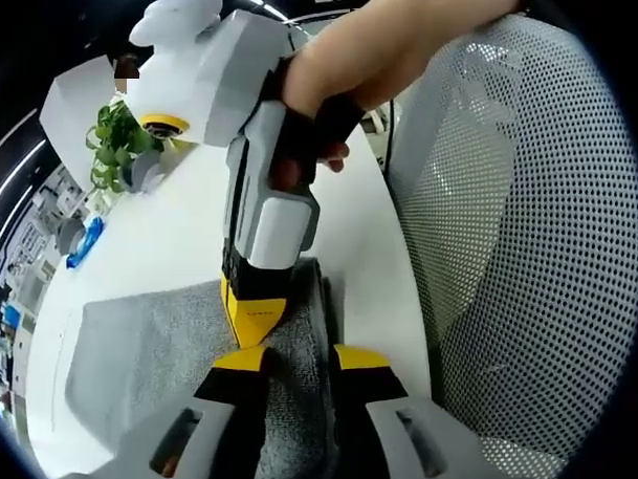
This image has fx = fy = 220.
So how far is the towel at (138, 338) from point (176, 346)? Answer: 5.9 cm.
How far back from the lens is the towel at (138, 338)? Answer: 14.0 cm.
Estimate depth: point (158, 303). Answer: 15.6 cm.
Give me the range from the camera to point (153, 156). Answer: 38.8 cm.
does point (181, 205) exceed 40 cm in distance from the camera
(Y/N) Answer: N.
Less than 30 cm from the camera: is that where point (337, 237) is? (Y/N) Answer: Y.
